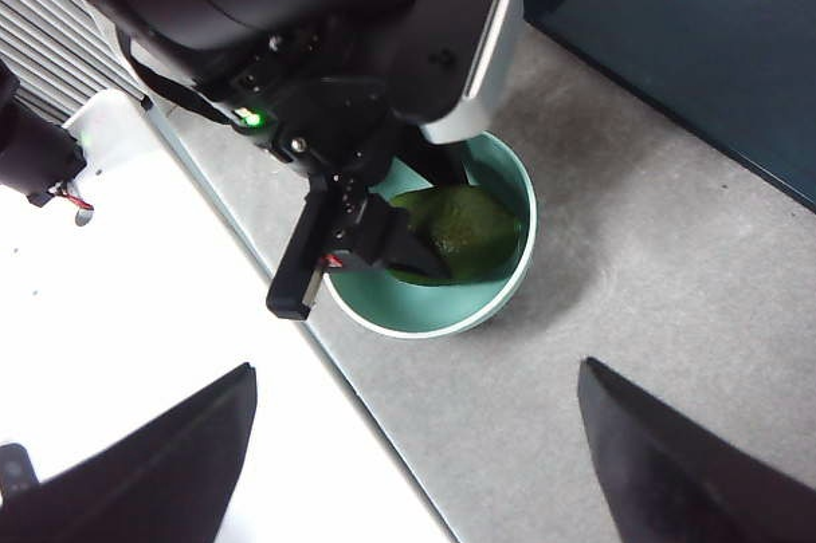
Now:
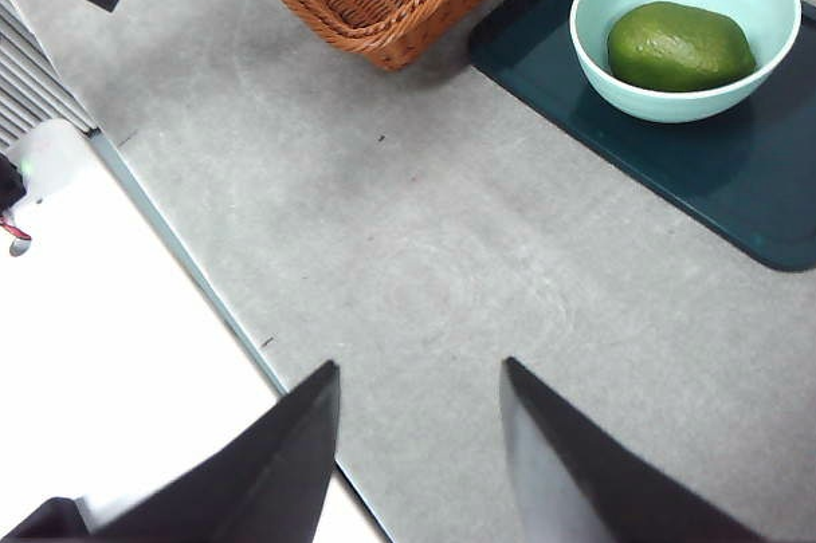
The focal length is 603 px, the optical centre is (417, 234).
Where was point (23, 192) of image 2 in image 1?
[84, 163]
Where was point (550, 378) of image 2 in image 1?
[589, 343]
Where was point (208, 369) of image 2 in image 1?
[257, 332]
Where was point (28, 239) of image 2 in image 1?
[91, 209]
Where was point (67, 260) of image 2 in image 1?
[127, 229]
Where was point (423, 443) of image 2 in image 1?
[460, 406]
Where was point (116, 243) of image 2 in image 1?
[169, 211]
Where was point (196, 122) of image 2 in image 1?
hidden
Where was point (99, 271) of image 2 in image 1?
[156, 238]
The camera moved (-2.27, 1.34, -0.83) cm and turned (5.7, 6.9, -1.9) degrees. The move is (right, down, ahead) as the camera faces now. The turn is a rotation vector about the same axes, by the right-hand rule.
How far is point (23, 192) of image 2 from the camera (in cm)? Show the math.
Match in image 1: (84, 163)
Lens distortion: small
Without the rotation = (84, 163) rotated by (-5.7, -6.9, 1.9) degrees = (-13, 207)
Shift in x = -13 - 23 = -36 px
Pixels from centre = -13 - 417 = -430 px
Depth = (focal length * move right - pixels from centre * move ahead) / shift = (603 * (-2.27) - (-430) * (-0.83)) / (-36) = (-1368.81 - 356.9) / (-36) = -1725.71 / (-36) = 47.9 cm
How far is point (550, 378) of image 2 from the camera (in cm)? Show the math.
Match in image 1: (589, 343)
Lens distortion: small
Without the rotation = (589, 343) rotated by (-5.7, -6.9, 1.9) degrees = (511, 407)
Shift in x = 511 - 550 = -39 px
Pixels from centre = 511 - 417 = 94 px
Depth = (focal length * move right - pixels from centre * move ahead) / shift = (603 * (-2.27) - 94 * (-0.83)) / (-39) = (-1368.81 - (-78.02)) / (-39) = -1290.79 / (-39) = 33.1 cm
